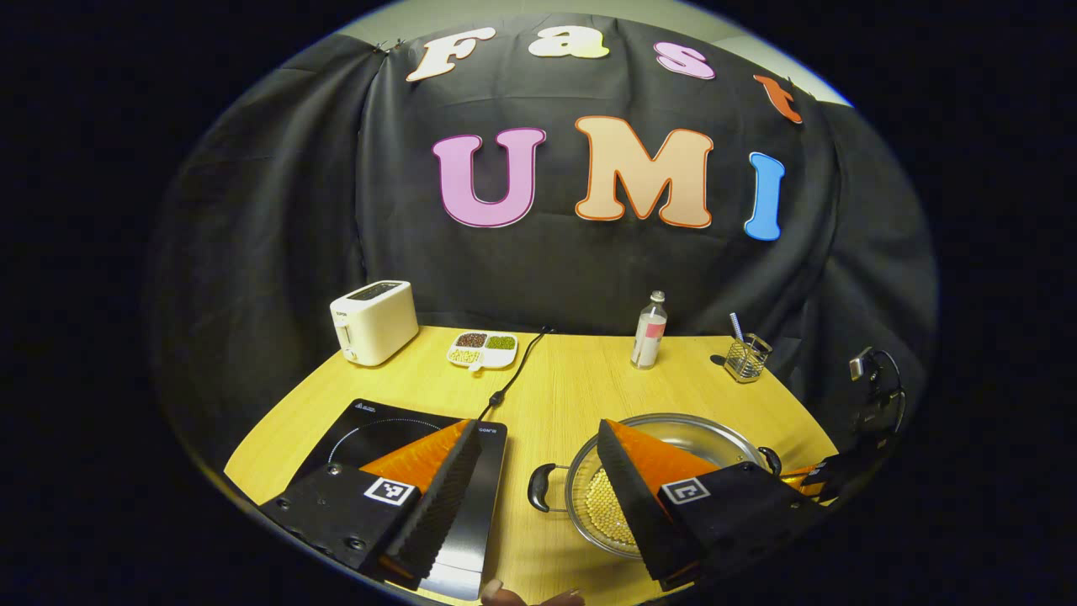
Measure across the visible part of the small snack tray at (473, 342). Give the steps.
Actual size ≈ 15.1 cm
Edges: (449, 347), (516, 351)
Size in pixels = √((516 − 449)² + (351 − 347)²) = 67 px
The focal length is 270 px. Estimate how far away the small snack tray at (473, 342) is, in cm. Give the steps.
Distance = focal length × actual size ÷ size in pixels = 270 × 15.1 ÷ 67 = 60.9 cm
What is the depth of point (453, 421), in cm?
33.9
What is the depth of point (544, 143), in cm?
52.6
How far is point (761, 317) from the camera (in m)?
0.62
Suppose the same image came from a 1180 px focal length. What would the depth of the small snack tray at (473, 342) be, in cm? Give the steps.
Distance = focal length × actual size ÷ size in pixels = 1180 × 15.1 ÷ 67 = 265.9 cm
